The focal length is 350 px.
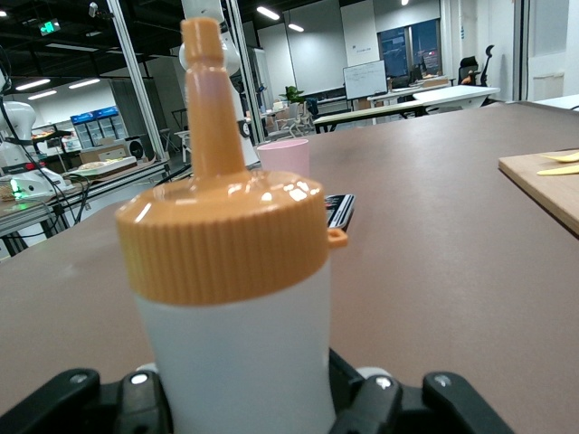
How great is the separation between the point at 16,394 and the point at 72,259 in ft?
1.12

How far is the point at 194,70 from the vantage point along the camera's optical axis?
0.308 ft

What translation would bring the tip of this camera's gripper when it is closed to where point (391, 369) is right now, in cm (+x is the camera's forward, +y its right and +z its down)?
(7.0, 7.8, 4.2)

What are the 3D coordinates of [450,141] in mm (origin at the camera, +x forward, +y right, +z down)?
(907, 412, -201)

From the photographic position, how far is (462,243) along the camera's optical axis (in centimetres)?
37.9

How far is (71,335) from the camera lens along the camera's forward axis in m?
0.35

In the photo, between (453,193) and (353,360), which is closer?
(353,360)

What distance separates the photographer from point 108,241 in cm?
63.9

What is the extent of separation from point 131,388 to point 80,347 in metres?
0.28

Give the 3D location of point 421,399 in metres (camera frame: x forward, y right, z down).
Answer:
(0.102, 0.038, 0.053)

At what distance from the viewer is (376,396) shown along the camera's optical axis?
0.346 feet

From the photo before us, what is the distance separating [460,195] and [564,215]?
154 millimetres

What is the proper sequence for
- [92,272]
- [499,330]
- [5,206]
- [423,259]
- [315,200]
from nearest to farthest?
[315,200] < [499,330] < [423,259] < [92,272] < [5,206]

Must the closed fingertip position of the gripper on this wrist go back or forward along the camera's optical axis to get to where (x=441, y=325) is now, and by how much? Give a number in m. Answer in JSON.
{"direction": "forward", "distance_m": 0.100}

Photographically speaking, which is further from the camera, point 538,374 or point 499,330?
point 499,330

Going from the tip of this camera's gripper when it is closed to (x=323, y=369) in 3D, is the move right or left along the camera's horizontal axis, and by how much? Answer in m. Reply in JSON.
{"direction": "right", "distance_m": 0.021}

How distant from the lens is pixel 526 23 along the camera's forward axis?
1.39 metres

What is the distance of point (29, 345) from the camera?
0.35 metres

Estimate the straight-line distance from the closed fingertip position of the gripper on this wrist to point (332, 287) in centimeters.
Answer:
19.1

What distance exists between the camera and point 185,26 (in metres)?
0.09

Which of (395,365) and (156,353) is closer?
(156,353)

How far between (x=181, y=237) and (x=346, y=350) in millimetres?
212

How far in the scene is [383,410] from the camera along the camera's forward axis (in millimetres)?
101

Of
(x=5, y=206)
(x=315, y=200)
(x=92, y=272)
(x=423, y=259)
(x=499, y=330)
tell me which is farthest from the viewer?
(x=5, y=206)

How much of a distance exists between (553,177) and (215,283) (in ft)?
1.80

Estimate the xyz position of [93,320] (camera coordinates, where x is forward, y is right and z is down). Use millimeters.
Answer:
(374, -213, 110)

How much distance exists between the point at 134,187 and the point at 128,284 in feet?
5.16
